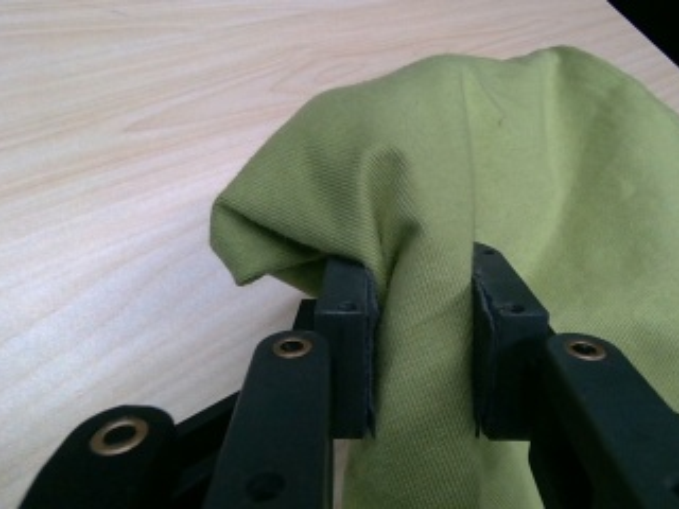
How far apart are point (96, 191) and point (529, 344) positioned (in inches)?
6.91

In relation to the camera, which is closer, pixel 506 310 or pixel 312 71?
pixel 506 310

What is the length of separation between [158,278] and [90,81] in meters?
0.10

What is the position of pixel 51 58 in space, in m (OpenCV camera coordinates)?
(-0.128, -0.088, 0.215)

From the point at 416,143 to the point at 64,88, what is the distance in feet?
0.61

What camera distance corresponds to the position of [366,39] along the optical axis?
0.915 feet

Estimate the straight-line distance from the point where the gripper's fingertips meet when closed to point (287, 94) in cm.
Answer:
16.2

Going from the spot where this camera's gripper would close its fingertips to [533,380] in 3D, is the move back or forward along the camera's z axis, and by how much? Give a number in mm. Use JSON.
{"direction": "back", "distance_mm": 39}

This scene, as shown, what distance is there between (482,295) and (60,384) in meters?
0.14

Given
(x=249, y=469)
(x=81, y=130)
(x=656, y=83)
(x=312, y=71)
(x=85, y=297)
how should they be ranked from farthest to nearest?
(x=656, y=83) → (x=312, y=71) → (x=81, y=130) → (x=85, y=297) → (x=249, y=469)

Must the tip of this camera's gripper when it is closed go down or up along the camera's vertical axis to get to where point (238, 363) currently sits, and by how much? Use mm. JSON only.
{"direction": "down", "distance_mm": 32}

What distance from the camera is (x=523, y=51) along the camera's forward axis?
0.32 meters

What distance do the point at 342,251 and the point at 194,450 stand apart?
4.4 centimetres

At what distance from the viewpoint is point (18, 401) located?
0.486ft

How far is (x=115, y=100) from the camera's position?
212mm

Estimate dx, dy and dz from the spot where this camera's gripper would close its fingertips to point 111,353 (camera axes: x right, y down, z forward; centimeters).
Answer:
(-9.5, 2.6, 4.8)

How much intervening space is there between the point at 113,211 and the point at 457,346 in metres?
0.15

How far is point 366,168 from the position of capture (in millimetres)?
87

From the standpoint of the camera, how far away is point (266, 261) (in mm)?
106

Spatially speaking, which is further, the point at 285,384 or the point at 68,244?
the point at 68,244

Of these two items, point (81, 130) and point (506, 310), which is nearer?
point (506, 310)

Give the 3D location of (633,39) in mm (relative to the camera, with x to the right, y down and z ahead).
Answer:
(253, -186, 376)

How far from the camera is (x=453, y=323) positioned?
8.1cm

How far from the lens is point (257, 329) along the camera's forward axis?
0.579 feet

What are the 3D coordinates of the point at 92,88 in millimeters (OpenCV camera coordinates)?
(-109, -74, 212)

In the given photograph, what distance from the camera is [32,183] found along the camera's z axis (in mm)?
184

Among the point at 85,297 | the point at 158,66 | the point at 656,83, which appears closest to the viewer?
the point at 85,297
